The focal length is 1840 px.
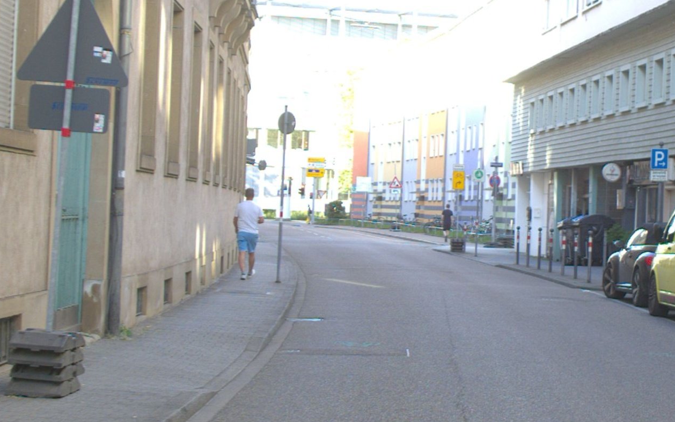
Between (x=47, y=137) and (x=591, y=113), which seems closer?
(x=47, y=137)

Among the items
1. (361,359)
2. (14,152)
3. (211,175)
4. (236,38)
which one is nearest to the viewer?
(14,152)

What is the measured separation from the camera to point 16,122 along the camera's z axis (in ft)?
49.2

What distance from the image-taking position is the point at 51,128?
13.6 m

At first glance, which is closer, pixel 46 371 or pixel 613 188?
pixel 46 371

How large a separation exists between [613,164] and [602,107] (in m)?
1.86

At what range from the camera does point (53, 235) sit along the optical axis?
15.8m

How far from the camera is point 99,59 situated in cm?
1357

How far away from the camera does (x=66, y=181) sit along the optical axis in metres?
16.2

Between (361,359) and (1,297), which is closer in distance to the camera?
(1,297)

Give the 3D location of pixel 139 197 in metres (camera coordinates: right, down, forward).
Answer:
(-2.08, -0.14, 19.39)

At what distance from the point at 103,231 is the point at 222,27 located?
9.55 meters

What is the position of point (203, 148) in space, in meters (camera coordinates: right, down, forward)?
(-1.88, -0.87, 25.78)

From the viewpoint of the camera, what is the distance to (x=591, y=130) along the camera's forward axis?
5617 cm

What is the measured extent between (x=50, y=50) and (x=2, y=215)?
1.95m

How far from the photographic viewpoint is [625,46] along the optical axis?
51.5 meters

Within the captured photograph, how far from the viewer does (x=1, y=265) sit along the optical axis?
14.1 metres

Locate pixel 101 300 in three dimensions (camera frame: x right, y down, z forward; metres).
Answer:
(-2.42, 0.91, 18.86)

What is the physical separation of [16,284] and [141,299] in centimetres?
496

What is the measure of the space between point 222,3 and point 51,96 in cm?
1420

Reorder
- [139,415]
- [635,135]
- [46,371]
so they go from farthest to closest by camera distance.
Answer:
1. [635,135]
2. [46,371]
3. [139,415]

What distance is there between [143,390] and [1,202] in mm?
1777

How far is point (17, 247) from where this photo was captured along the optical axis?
47.7 ft
